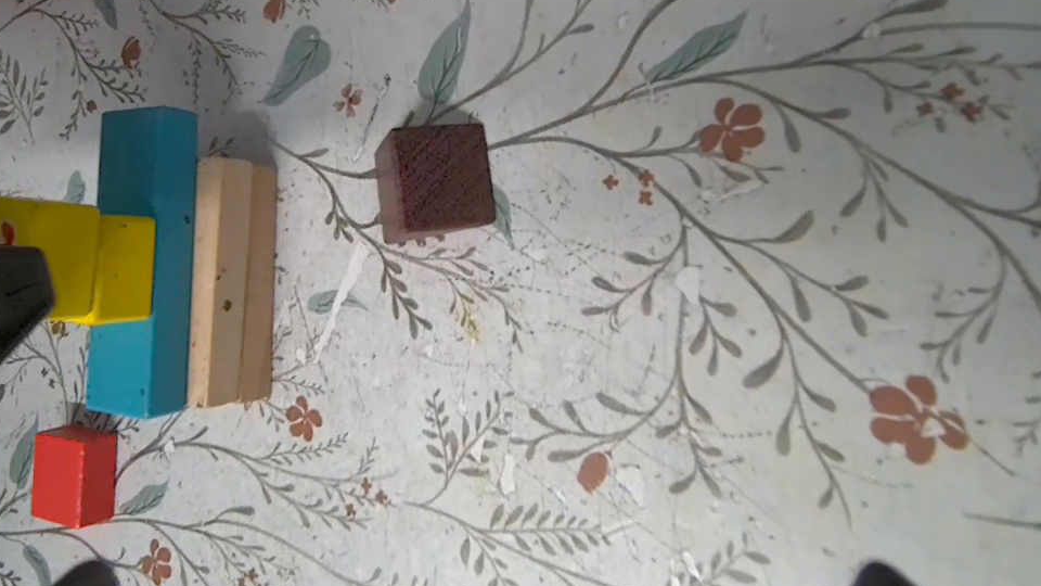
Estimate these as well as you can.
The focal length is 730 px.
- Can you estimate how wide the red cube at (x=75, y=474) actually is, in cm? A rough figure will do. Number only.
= 3
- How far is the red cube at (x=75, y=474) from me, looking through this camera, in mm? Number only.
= 276
